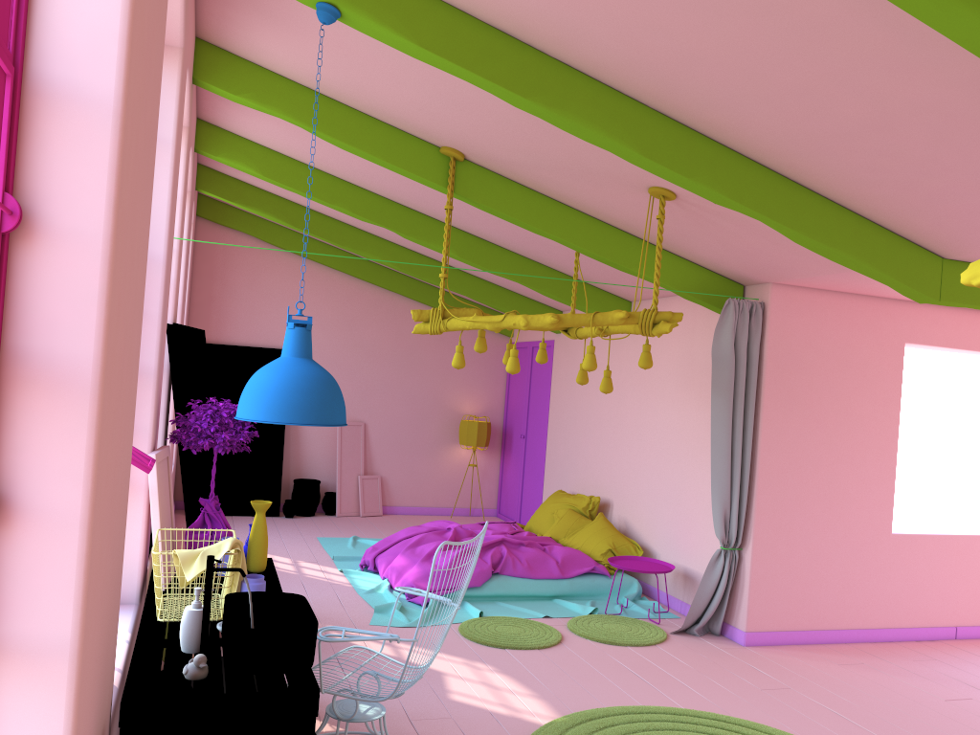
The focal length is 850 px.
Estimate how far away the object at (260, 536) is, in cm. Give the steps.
Opposite edges: (261, 499), (256, 573)
Physical size ≈ 40.6 cm
Apparent size = √((261 - 256)² + (573 - 499)²) = 74 px
Distance from the camera = focal length × physical size / apparent size = 850 × 40.6 / 74 = 466.4 cm
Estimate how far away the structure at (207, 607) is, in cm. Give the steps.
Opposite edges: (210, 555), (204, 654)
Physical size ≈ 38.4 cm
Apparent size = √((210 - 204)² + (654 - 555)²) = 99 px
Distance from the camera = focal length × physical size / apparent size = 850 × 38.4 / 99 = 329.7 cm
